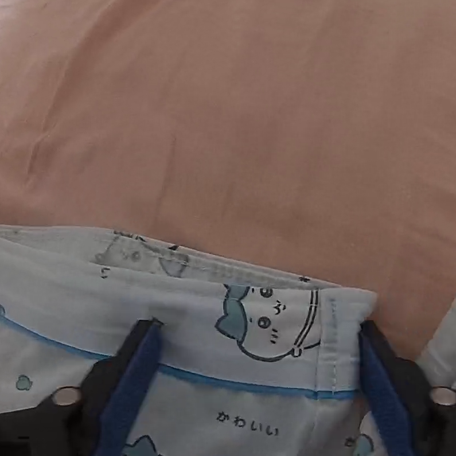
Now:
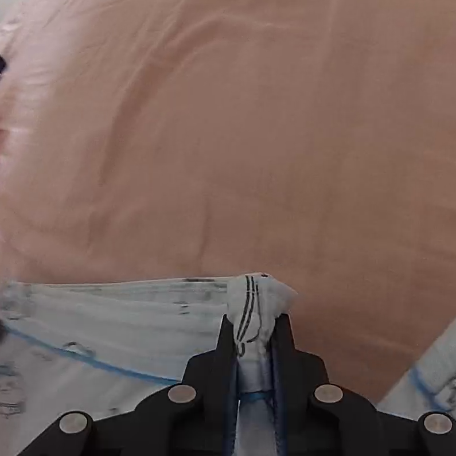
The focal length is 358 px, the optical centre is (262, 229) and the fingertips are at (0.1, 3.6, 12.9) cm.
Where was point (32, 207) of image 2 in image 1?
out of view
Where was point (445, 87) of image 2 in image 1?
[445, 73]
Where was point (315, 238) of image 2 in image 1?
[295, 198]
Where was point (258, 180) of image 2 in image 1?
[236, 129]
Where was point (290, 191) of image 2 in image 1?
[271, 145]
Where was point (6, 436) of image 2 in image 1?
out of view
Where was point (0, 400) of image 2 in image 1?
out of view
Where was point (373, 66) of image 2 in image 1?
[374, 38]
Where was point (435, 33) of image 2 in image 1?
[441, 21]
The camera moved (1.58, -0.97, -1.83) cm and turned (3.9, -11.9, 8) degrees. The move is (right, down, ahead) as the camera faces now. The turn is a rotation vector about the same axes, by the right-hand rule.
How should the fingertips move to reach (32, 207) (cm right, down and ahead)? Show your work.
Match in image 1: out of view, so can't triangulate
Depth ~ 22.1 cm
Right of the camera ~ -16.8 cm
Down from the camera ~ -1.6 cm
Offset = (right, down, depth) - fingertips = (-16.8, -1.6, 22.1) - (0.1, 3.6, 12.9) = (-16.9, -5.2, 9.2) cm
If I closed now, would that point be between the fingertips? no
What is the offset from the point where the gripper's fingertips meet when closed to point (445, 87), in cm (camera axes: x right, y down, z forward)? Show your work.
Match in image 1: (445, 73)
Lens distortion: significant, but it mostly cancels in the depth
With the camera's turn undone = (445, 73) rotated by (-3.9, 11.9, -8) degrees = (517, 51)
Shift in x = 517 - 445 = 72 px
Pixels from centre = 517 - 262 = 255 px
Depth = (focal length * move right - pixels from centre * move ahead) / shift = (358 * 1.58 - 255 * (-1.83)) / 72 = (565.64 - (-466.65)) / 72 = 1032.29 / 72 = 14.3 cm
Right of the camera ~ 8.6 cm
Down from the camera ~ -6.7 cm
Offset = (right, down, depth) - fingertips = (8.6, -6.7, 14.3) - (0.1, 3.6, 12.9) = (8.5, -10.3, 1.4) cm
If I closed now, would that point be between the fingertips? no
